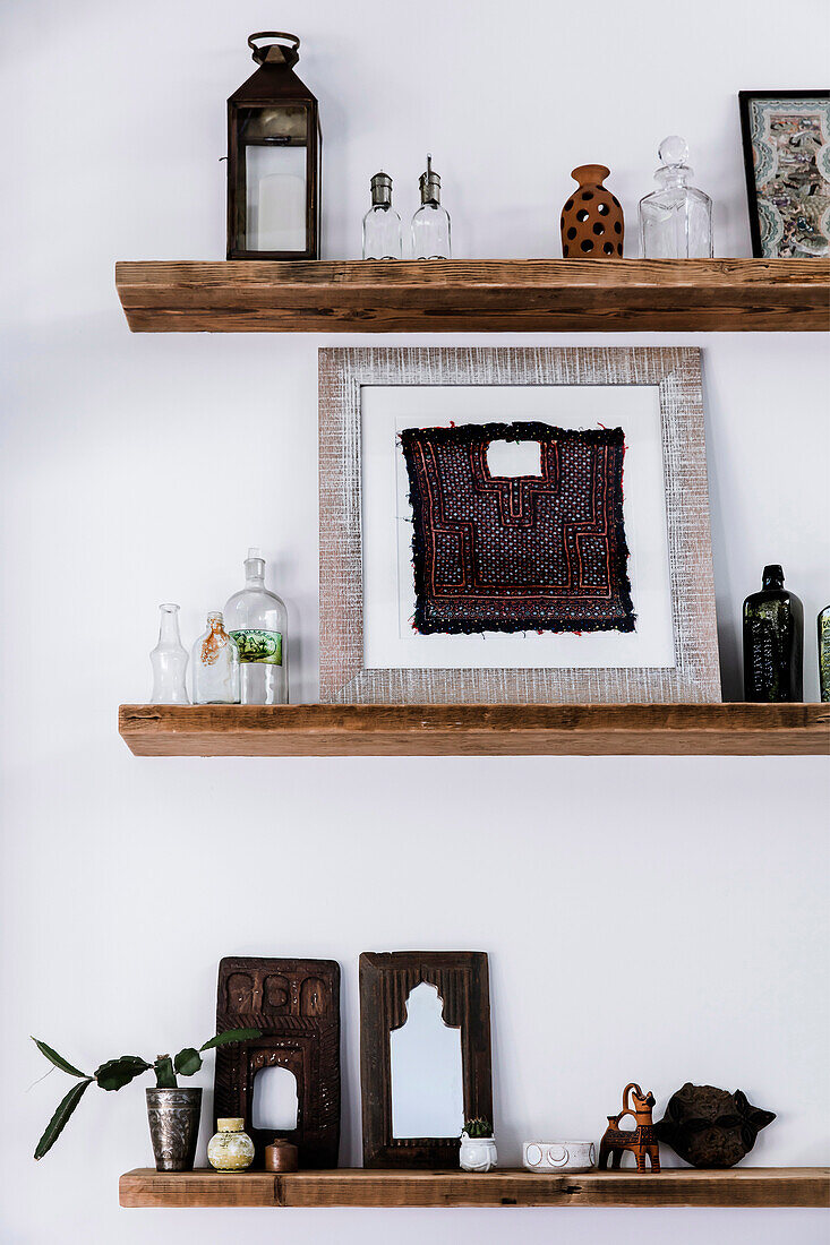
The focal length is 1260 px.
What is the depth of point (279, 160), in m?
1.90
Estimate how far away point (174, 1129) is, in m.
1.68
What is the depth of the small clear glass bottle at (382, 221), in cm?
191.9
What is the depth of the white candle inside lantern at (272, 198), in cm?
190.3
